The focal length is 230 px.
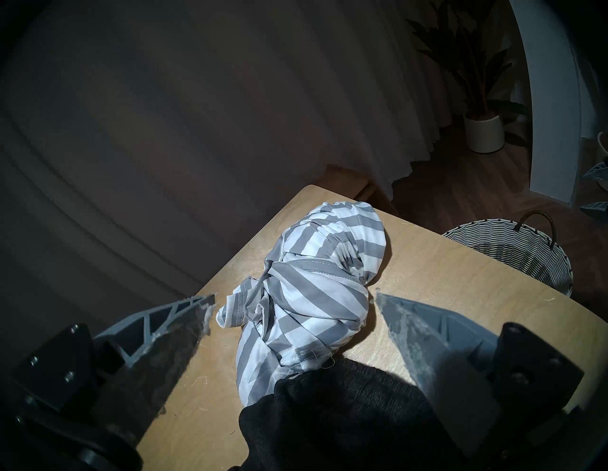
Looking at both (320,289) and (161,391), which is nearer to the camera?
(161,391)

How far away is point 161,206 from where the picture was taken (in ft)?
2.60

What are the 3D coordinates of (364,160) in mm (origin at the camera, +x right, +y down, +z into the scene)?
(330, -381, 1173)

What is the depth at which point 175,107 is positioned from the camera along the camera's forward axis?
723 millimetres

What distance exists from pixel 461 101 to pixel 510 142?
0.41m

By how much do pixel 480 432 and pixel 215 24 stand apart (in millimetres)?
1057

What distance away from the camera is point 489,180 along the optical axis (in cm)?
108.0

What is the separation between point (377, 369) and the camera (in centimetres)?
16.0

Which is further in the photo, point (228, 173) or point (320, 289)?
point (228, 173)

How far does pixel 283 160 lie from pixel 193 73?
47.8cm

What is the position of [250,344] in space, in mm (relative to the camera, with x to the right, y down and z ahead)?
(-49, 109, 222)

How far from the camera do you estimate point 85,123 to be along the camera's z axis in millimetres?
582

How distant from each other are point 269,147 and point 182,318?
3.181 feet

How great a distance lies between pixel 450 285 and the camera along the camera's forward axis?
21.2cm

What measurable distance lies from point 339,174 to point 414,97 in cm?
64.0

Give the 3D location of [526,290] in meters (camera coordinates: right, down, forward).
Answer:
(0.199, 0.050, 0.168)

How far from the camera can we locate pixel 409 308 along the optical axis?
8.5 cm

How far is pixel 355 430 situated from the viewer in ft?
0.39

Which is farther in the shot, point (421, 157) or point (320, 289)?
point (421, 157)

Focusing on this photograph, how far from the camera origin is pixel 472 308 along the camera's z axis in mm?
188

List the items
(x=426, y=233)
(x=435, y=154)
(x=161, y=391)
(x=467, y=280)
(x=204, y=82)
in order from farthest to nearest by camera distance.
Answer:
(x=435, y=154) > (x=204, y=82) > (x=426, y=233) > (x=467, y=280) > (x=161, y=391)

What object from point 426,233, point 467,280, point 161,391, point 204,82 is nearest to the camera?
point 161,391

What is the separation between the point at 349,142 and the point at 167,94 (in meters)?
0.81
